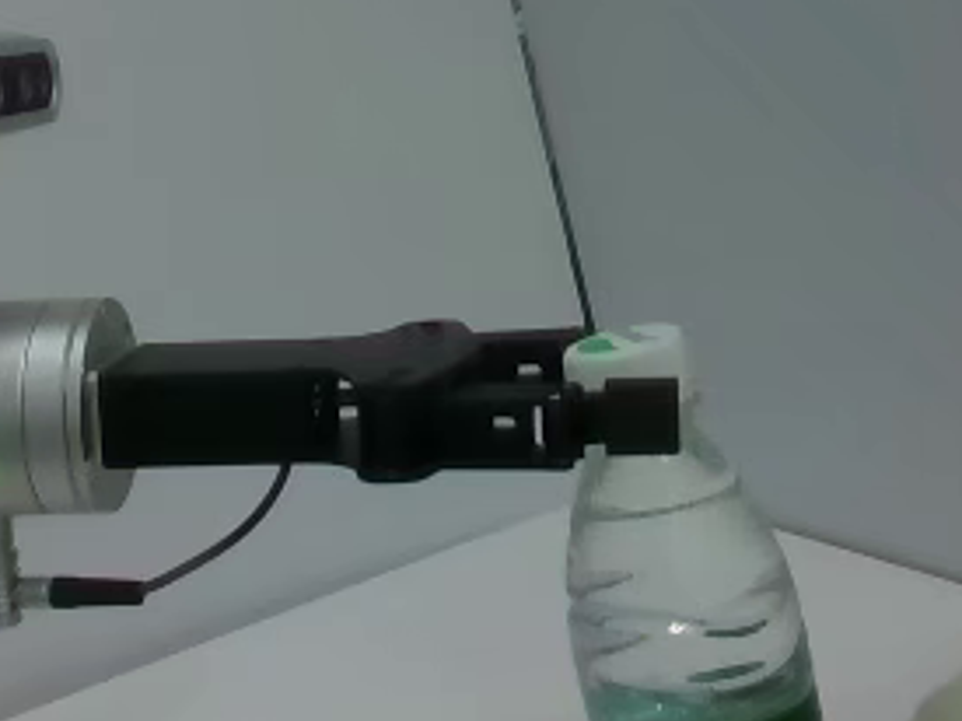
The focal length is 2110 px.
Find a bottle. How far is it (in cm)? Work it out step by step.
Position in the image: (690, 638)
Endpoints: (582, 678), (801, 631)
Apparent size = √((801 - 582)² + (678 - 631)²) = 224 px
Real size ≈ 5.7 cm
Distance = focal length · real size / apparent size = 2110 · 5.7 / 224 = 53.7 cm
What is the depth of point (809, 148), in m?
0.830
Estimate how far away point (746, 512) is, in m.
0.541
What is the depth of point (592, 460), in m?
0.546
